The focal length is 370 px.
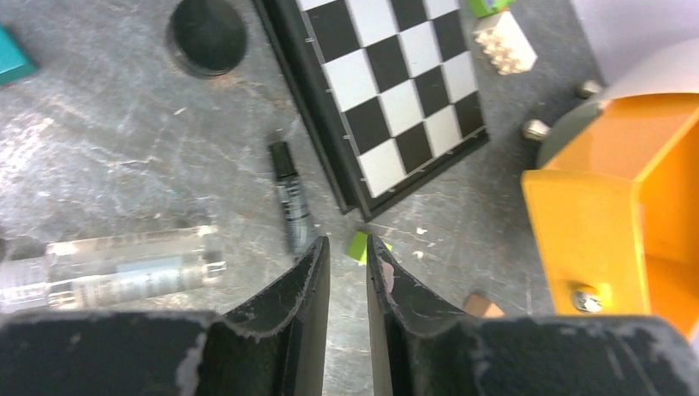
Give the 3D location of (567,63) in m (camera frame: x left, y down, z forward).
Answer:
(-0.278, -0.172, 0.466)

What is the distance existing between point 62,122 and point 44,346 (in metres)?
0.240

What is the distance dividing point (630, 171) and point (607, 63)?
0.343m

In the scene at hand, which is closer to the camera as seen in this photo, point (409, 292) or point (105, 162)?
point (409, 292)

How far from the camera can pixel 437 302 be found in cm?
8.3

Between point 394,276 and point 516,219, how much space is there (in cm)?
40.9

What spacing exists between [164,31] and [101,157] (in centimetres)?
9.0

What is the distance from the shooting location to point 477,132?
345 mm

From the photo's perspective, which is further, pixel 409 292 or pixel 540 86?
pixel 540 86

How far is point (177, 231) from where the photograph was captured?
23.6 centimetres

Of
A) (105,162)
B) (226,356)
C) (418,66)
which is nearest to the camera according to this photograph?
(226,356)

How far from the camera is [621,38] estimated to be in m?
0.467

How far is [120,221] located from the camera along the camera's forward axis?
24.0 centimetres

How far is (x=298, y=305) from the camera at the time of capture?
0.267 ft

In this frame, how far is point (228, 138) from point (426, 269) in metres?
0.239

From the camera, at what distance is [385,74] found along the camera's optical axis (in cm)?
28.3

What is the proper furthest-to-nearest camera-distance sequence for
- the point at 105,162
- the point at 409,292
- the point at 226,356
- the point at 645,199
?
the point at 645,199, the point at 105,162, the point at 409,292, the point at 226,356

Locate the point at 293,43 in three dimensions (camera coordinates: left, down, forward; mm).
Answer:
(37, -103, 246)

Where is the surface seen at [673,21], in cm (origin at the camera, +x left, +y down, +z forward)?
(-37.8, -20.5, 42.6)

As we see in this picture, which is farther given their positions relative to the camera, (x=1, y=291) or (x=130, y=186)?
(x=130, y=186)

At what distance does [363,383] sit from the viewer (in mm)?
366

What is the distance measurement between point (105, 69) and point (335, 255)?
8.44 inches

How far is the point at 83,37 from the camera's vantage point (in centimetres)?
21.7
